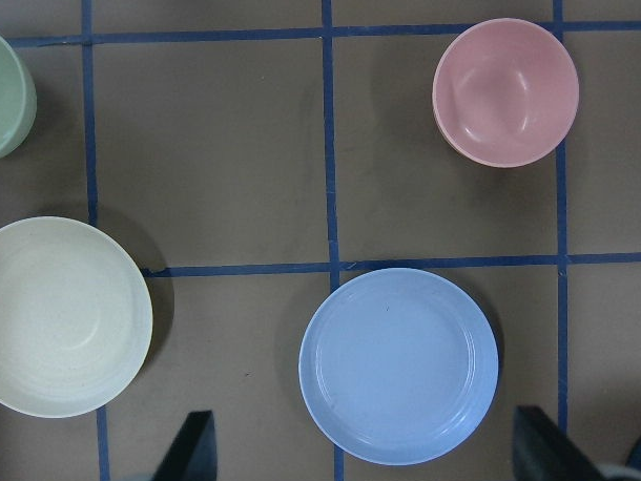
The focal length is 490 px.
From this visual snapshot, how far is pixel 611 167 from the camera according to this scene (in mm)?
504

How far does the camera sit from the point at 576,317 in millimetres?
510

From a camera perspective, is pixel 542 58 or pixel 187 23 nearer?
pixel 542 58

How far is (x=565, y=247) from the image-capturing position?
507 millimetres

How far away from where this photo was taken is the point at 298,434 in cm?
51.4

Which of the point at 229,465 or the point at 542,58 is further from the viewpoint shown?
the point at 229,465

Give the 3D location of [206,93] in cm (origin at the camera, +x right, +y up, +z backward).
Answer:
(-11.7, 15.1, -50.2)

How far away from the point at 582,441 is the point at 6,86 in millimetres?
706

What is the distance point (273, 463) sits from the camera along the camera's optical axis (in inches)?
20.28

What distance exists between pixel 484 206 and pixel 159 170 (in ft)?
1.118

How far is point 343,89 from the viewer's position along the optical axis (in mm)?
502

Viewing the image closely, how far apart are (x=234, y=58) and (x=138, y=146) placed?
0.135 meters

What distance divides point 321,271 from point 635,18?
1.388ft

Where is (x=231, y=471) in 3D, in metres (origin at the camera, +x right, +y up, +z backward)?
(-0.094, -0.244, -0.515)

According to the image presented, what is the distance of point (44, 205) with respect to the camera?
506mm

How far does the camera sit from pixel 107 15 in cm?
49.9

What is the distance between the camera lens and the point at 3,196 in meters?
0.506

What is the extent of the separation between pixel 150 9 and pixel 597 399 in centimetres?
62.2

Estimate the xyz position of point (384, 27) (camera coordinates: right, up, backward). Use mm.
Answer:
(66, 220, -500)

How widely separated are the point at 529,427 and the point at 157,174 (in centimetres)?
45.1
